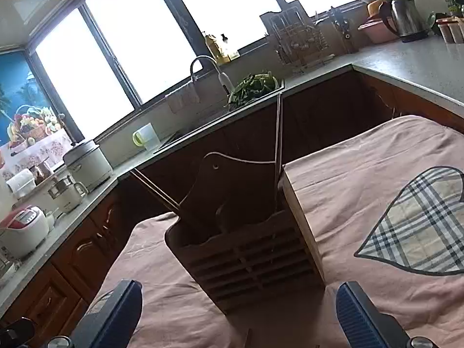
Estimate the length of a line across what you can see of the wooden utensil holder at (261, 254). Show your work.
Actual size ~ 18.7 cm
Edges: (221, 154), (254, 302)
Apparent size = sqrt((254 - 221)**2 + (302 - 154)**2) = 152 px
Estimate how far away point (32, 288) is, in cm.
97.4
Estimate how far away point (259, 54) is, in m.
1.760
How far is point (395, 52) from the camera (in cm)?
101.5
